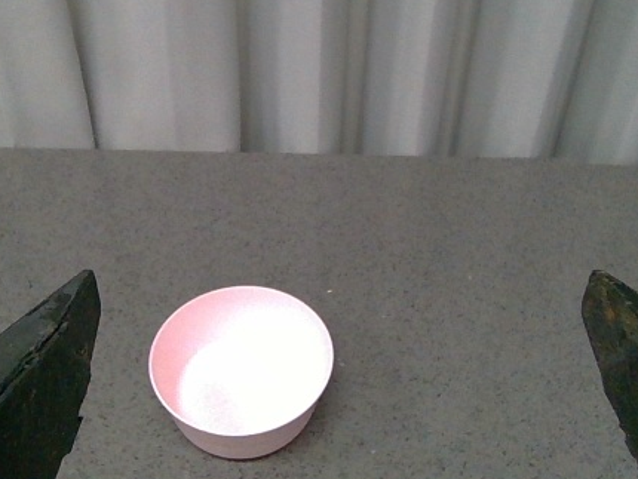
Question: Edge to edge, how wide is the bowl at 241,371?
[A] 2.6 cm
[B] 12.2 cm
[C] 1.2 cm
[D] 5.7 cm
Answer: B

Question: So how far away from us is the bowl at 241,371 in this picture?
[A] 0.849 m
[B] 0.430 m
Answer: B

